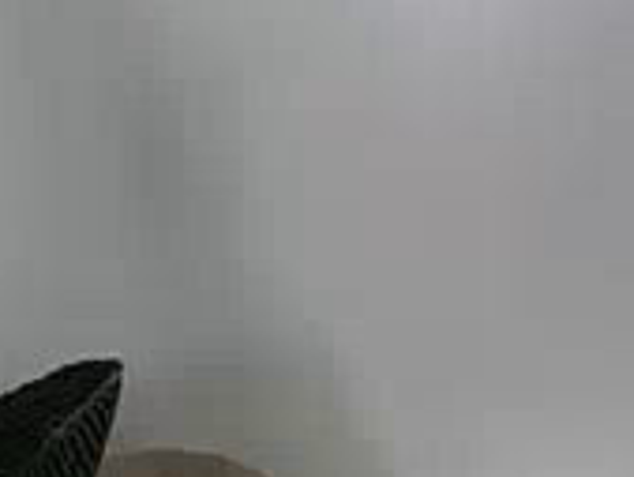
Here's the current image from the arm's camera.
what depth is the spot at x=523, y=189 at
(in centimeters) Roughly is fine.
32 centimeters, roughly.
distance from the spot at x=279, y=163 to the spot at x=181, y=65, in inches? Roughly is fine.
Somewhere around 2 inches.
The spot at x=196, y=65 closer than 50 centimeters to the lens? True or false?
true
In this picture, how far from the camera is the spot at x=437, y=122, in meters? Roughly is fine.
Looks like 0.30 meters.
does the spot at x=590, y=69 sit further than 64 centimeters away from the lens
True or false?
false
